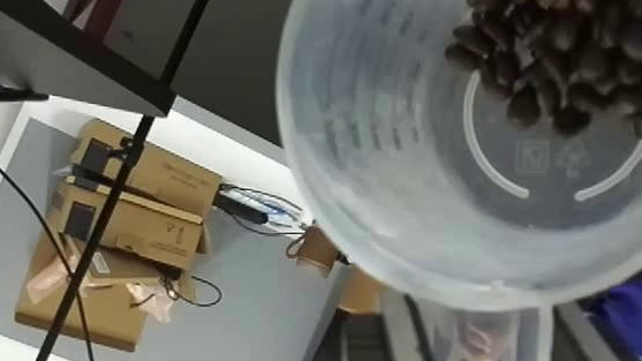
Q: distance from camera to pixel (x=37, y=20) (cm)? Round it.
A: 45
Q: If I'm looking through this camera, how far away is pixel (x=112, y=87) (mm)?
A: 500
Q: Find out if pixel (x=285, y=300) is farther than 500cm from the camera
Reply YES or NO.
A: NO
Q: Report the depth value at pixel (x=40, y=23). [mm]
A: 453
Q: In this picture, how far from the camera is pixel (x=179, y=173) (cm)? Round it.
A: 191
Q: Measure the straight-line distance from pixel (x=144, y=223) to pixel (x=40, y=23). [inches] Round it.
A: 59
